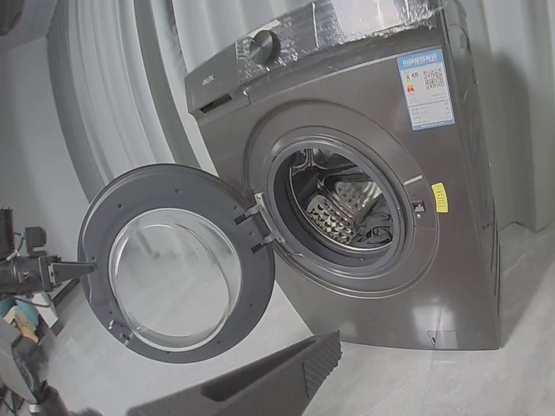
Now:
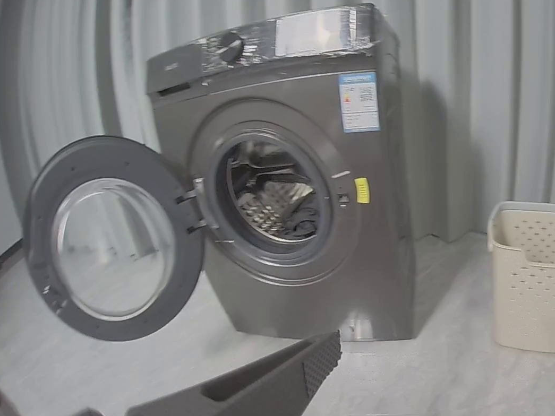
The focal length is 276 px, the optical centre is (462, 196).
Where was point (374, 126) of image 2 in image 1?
[447, 118]
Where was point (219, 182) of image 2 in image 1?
[280, 194]
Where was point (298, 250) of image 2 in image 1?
[373, 261]
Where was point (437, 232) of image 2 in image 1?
[522, 220]
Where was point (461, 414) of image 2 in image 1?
out of view
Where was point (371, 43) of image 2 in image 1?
[431, 11]
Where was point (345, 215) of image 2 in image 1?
[422, 225]
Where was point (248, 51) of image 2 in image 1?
[285, 47]
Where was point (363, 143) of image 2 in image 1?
[435, 138]
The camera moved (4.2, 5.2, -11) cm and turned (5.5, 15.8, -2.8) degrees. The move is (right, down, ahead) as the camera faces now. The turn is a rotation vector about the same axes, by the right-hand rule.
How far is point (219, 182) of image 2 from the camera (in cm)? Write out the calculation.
Match in image 1: (280, 194)
Lens distortion: too large to triangulate
Estimated depth ≈ 52.4 cm
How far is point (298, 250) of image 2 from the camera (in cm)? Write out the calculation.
Match in image 1: (373, 261)
Lens distortion: too large to triangulate
Estimated depth ≈ 60.5 cm
